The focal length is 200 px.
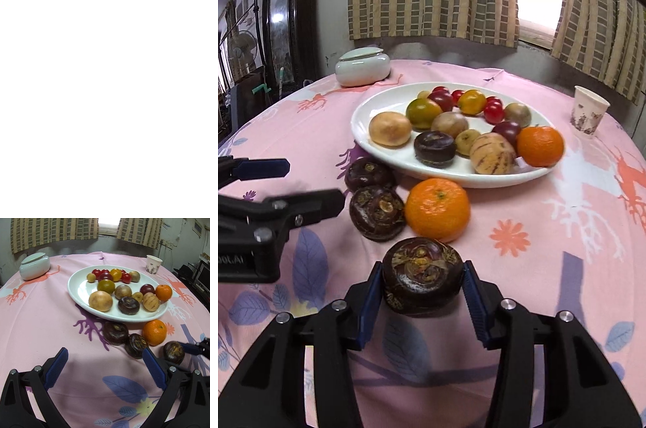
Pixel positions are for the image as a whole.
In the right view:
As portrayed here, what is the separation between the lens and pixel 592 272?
0.128 m

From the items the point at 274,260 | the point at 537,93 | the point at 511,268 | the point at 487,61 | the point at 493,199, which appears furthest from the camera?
the point at 487,61

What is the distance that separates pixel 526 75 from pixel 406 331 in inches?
42.19

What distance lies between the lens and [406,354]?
10.0 centimetres

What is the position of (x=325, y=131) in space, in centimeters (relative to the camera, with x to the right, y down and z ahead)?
(-15.5, -12.1, 24.9)

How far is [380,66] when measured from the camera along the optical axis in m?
0.366

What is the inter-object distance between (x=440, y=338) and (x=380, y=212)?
0.093 meters

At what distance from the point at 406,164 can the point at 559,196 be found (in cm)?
15.5

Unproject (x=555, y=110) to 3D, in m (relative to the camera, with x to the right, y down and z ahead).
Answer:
(0.258, -0.213, 0.322)

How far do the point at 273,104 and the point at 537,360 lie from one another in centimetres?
64.0

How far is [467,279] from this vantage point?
10.1 centimetres

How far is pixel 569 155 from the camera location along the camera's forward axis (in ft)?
0.745

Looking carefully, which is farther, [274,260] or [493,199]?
[493,199]

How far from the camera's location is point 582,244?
145 millimetres

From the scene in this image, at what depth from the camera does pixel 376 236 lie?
0.136 m

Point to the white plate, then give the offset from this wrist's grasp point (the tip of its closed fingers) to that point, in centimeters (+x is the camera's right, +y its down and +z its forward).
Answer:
[493,179], offset (4.8, -6.2, 1.2)

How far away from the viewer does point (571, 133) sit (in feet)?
0.890

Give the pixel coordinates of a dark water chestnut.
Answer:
(422, 275)

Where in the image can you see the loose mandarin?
(436, 209)

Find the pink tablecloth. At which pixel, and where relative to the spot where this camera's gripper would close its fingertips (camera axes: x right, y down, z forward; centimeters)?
(575,264), offset (12.4, 0.4, 0.6)
